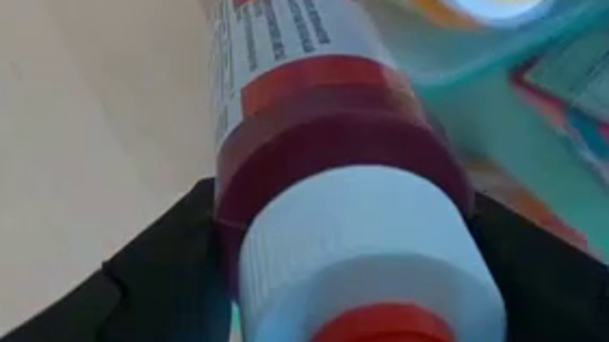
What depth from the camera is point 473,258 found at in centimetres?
7.5

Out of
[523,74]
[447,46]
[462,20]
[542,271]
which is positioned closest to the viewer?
[542,271]

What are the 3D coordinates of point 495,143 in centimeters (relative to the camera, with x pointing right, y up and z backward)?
(7.0, 1.1, -26.3)

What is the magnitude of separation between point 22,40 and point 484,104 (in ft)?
0.540

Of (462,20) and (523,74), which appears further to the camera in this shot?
(523,74)

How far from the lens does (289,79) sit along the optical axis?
95mm

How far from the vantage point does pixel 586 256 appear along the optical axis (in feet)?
0.266

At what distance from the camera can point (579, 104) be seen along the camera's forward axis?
0.202m

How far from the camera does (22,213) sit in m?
0.255

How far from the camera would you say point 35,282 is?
0.264 m

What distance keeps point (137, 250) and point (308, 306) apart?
22 mm

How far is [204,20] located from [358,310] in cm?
18.5

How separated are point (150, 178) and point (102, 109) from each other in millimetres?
31

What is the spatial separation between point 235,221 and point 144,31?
0.169 metres

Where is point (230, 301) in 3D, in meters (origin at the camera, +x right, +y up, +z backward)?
(-0.010, -0.018, -0.099)

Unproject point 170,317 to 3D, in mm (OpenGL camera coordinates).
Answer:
(-13, -13, -66)

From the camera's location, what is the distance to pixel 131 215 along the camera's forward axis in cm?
25.9

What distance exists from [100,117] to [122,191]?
29 millimetres

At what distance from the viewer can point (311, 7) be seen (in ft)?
0.384

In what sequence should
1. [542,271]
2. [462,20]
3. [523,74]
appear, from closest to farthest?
1. [542,271]
2. [462,20]
3. [523,74]

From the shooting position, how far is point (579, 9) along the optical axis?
0.185m

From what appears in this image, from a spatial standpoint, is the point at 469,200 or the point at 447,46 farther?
the point at 447,46
